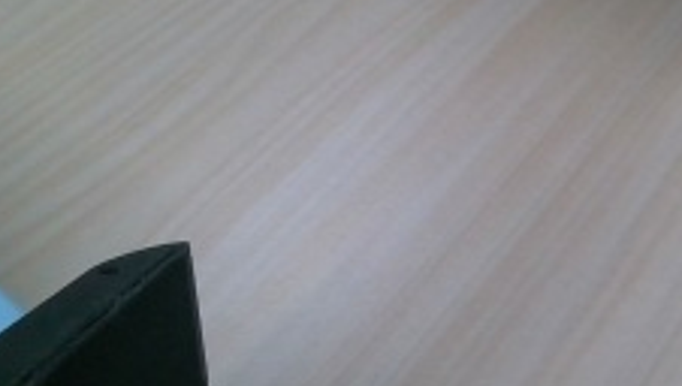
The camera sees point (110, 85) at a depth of 26.2 cm.
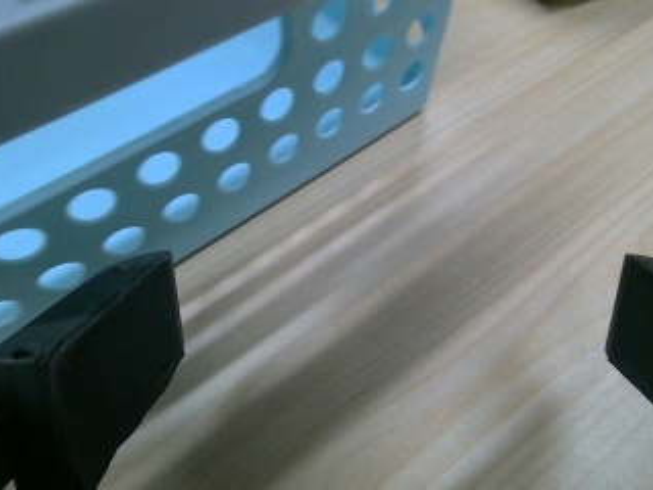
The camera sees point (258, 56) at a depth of 16.9 cm.
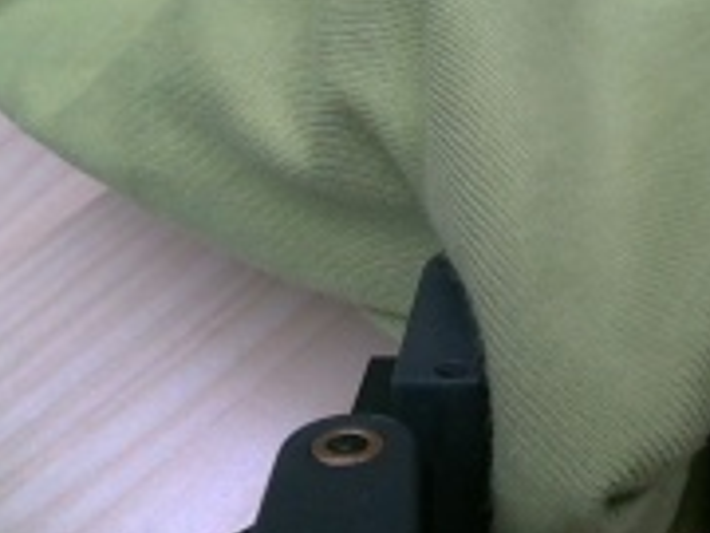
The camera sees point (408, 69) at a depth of 9.5 cm.
